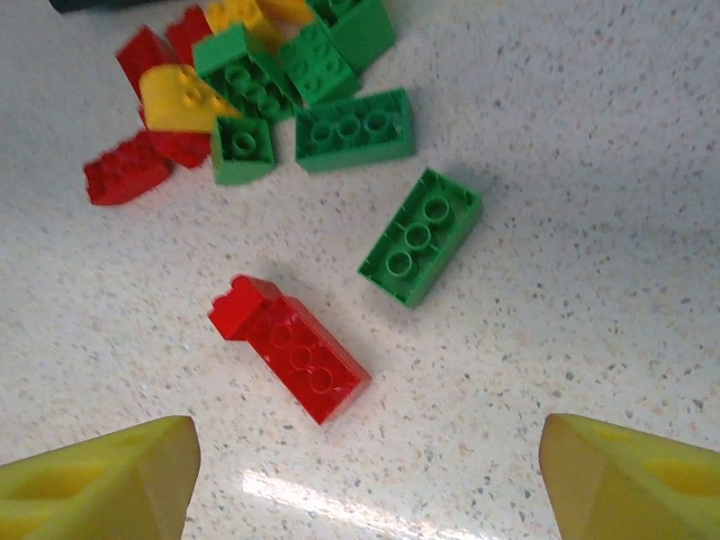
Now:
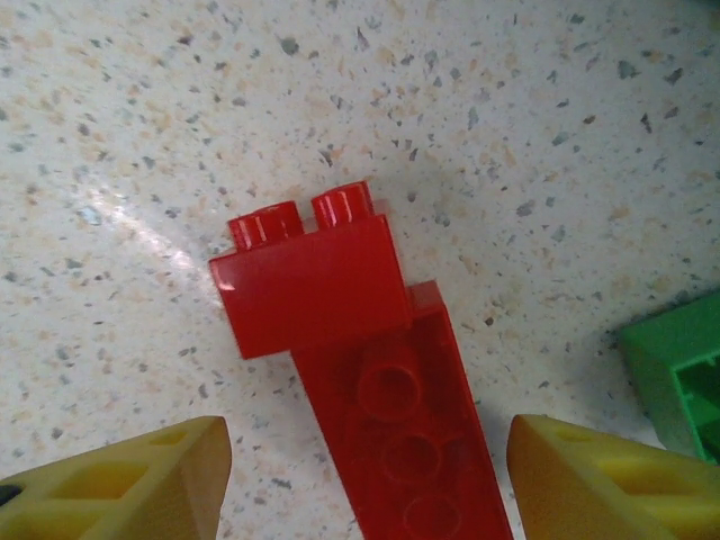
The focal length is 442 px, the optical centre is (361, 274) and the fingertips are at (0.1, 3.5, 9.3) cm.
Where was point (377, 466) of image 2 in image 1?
[290, 367]
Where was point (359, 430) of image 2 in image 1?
[278, 356]
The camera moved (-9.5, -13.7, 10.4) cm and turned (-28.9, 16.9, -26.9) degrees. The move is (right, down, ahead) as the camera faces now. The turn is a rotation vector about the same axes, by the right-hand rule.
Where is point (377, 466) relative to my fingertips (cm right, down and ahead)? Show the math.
In image 1: (290, 367)
Lens distortion: small
Corrected for the turn = (290, 367) rotated by (28.9, -16.9, 26.9) degrees = (157, 58)
Disparity in y = 58 - 466 = -408 px
Pixels from centre = 58 - 274 = -216 px
Depth = (focal length · move down - pixels from centre · move ahead) / disparity = (442 · (-13.7) - (-216) · 10.4) / (-408) = (-6055.4 - (-2246.4)) / (-408) = -3809 / (-408) = 9.3 cm
Right of the camera = (x - centre x) · depth / focal length = (377 - 361) · 9.3 / 442 = 0.3 cm
Down from the camera = (y - centre y) · depth / focal length = (466 - 274) · 9.3 / 442 = 4.0 cm
From the fingertips = (right, down, depth) - fingertips = (0.3, 4.0, 9.3) - (0.1, 3.5, 9.3) = (0.2, 0.5, 0.0) cm
If I closed now, would that point be between the fingertips? yes
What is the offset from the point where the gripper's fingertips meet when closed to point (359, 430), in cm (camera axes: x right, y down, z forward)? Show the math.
In image 1: (278, 356)
Lens distortion: small
Corrected for the turn = (278, 356) rotated by (28.9, -16.9, 26.9) degrees = (146, 38)
Disparity in y = 38 - 430 = -392 px
Pixels from centre = 38 - 274 = -236 px
Depth = (focal length · move down - pixels from centre · move ahead) / disparity = (442 · (-13.7) - (-236) · 10.4) / (-392) = (-6055.4 - (-2454.4)) / (-392) = -3601 / (-392) = 9.2 cm
Right of the camera = (x - centre x) · depth / focal length = (359 - 361) · 9.2 / 442 = 0.0 cm
Down from the camera = (y - centre y) · depth / focal length = (430 - 274) · 9.2 / 442 = 3.2 cm
From the fingertips = (right, down, depth) - fingertips = (0.0, 3.2, 9.2) - (0.1, 3.5, 9.3) = (-0.1, -0.3, -0.1) cm
If I closed now, would that point be between the fingertips? yes
